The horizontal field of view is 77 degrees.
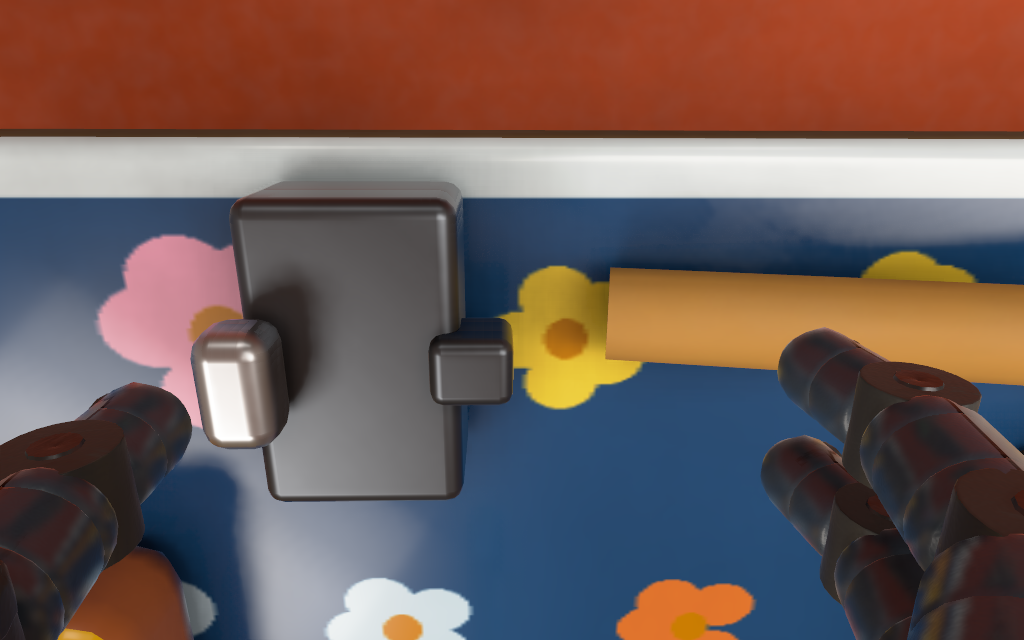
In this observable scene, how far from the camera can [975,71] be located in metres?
1.041

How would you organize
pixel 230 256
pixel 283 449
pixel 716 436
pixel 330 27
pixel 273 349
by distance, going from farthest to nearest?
pixel 330 27 > pixel 716 436 > pixel 230 256 > pixel 283 449 > pixel 273 349

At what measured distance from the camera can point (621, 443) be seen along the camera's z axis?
1.165ft

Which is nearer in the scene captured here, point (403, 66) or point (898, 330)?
point (898, 330)

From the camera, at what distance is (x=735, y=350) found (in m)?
0.282

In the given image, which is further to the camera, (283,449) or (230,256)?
(230,256)

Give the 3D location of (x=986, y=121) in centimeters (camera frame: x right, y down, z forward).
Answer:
(78.3, -32.7, 106.8)

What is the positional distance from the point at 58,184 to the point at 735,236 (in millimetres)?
322

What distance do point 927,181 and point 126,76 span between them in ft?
3.668

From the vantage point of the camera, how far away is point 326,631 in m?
0.396

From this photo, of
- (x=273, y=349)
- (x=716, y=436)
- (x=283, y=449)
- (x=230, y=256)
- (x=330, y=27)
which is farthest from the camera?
(x=330, y=27)

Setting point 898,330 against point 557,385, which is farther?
point 557,385

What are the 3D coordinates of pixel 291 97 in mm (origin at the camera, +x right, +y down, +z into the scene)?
(-352, -355, 1034)

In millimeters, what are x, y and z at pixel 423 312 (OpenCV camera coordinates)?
(-36, -3, 264)

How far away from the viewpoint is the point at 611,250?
31.8cm

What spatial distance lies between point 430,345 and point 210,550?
0.217m

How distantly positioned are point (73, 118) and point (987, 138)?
1.205 meters

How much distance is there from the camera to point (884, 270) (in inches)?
12.77

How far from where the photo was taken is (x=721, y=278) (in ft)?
0.942

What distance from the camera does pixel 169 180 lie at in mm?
302

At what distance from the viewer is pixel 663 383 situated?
0.343 metres

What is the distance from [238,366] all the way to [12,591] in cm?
17.0
